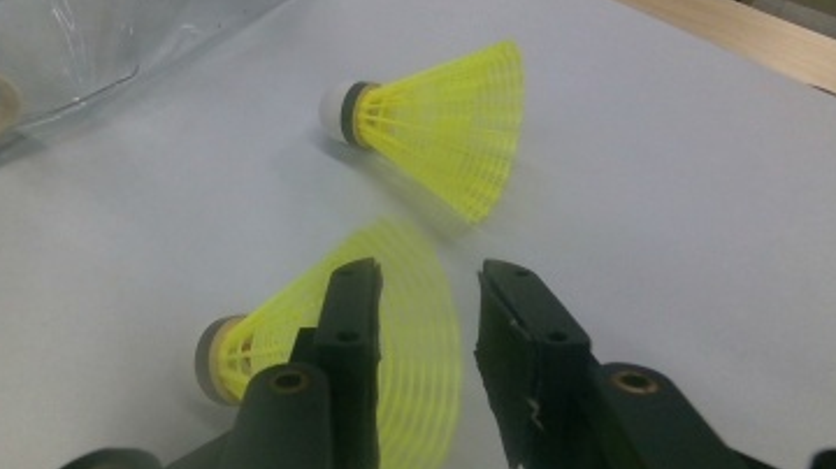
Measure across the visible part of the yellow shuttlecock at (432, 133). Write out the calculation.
Physical size ≈ 5.0 cm
Endpoints: (417, 76), (451, 206)
Size in the image = √((451 - 417)² + (206 - 76)²) = 134 px
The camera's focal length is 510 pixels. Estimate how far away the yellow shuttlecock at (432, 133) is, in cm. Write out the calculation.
Depth = focal length × physical size / size in the image = 510 × 5.0 / 134 = 19.0 cm
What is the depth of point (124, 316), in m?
0.173
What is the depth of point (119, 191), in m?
0.202
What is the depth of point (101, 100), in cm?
22.9
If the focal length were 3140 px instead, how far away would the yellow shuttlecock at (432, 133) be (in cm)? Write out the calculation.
Depth = focal length × physical size / size in the image = 3140 × 5.0 / 134 = 117.2 cm
